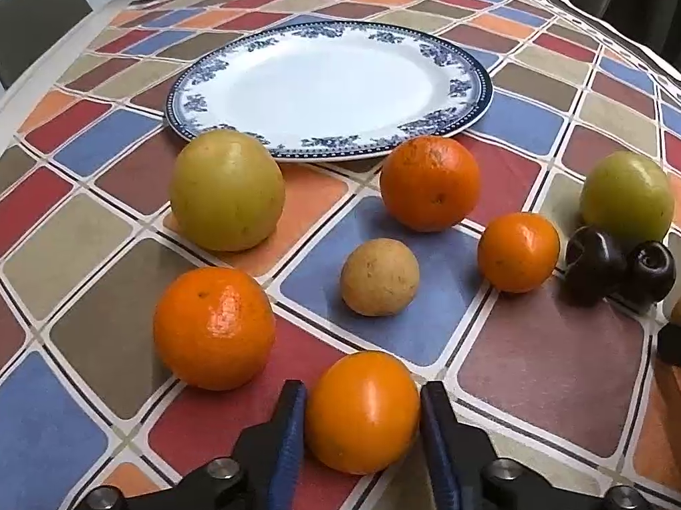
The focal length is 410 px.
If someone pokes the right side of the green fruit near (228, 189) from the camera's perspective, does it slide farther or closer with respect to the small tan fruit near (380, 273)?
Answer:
farther
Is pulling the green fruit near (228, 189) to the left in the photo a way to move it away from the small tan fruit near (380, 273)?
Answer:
yes
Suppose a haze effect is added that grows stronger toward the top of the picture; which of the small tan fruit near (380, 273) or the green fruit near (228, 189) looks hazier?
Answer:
the green fruit
